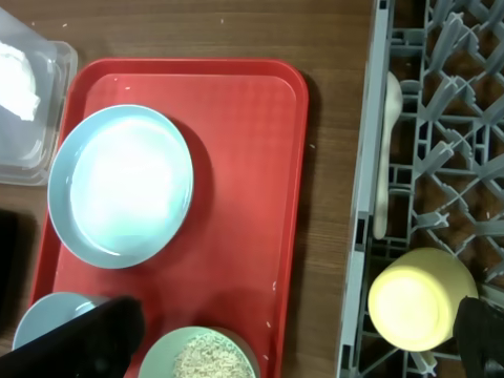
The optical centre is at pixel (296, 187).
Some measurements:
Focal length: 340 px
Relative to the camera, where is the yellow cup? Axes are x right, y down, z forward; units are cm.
(8.5, 6.7, 22.9)
